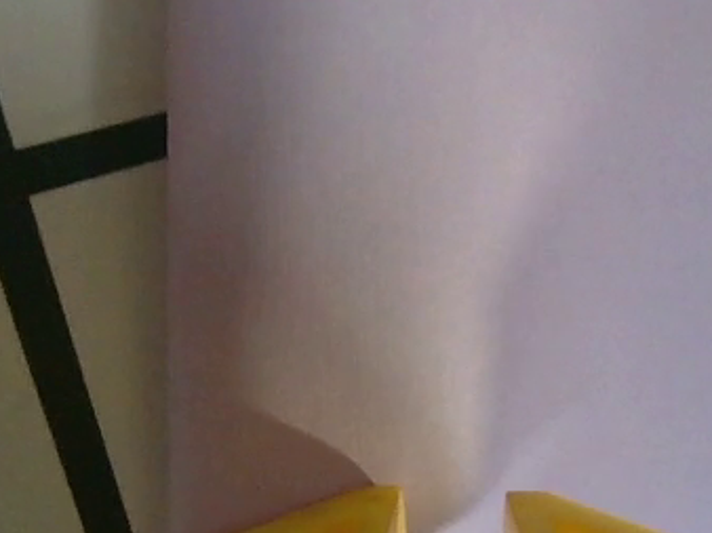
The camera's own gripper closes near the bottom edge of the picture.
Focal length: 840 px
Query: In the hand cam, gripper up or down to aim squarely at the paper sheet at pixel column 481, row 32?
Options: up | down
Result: up
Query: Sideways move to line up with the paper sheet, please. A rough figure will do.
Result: Right: 3mm
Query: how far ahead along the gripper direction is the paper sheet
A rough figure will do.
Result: 25mm
